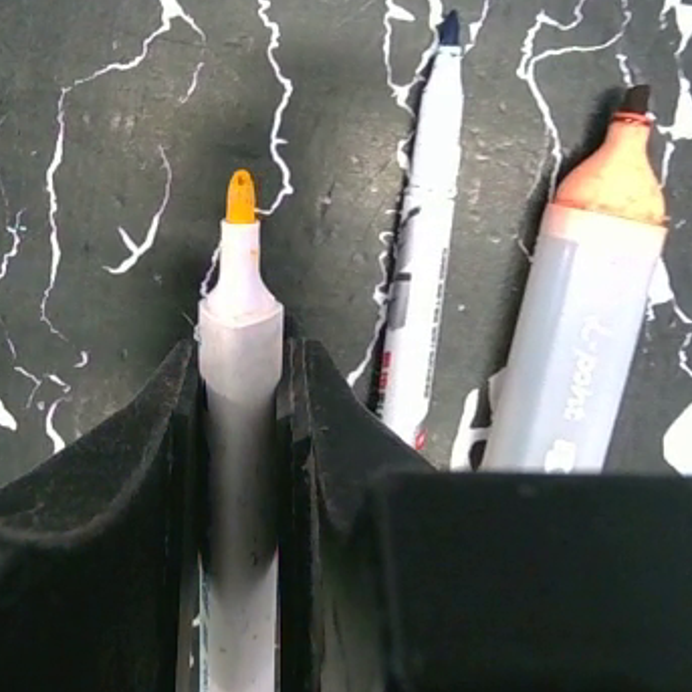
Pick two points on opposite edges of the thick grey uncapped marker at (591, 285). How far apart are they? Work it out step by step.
Actual size ~ 2.3 cm
Opposite edges: (532, 269), (648, 302)
Apparent size = sqrt((648 - 532)**2 + (302 - 269)**2) = 121 px
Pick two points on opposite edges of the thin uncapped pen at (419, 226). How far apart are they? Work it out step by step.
Actual size ~ 1.0 cm
Opposite edges: (399, 224), (451, 231)
Apparent size = sqrt((451 - 399)**2 + (231 - 224)**2) = 52 px
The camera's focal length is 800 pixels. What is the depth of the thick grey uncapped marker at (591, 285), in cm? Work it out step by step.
Distance = focal length * actual size / apparent size = 800 * 2.3 / 121 = 15.2 cm
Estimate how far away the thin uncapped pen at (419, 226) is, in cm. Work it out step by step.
Distance = focal length * actual size / apparent size = 800 * 1.0 / 52 = 15.4 cm
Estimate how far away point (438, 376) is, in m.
0.168
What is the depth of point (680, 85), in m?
0.161
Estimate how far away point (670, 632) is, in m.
0.031
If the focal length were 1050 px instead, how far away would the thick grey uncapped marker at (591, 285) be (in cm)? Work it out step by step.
Distance = focal length * actual size / apparent size = 1050 * 2.3 / 121 = 20.0 cm
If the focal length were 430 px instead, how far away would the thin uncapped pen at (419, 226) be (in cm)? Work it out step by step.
Distance = focal length * actual size / apparent size = 430 * 1.0 / 52 = 8.3 cm
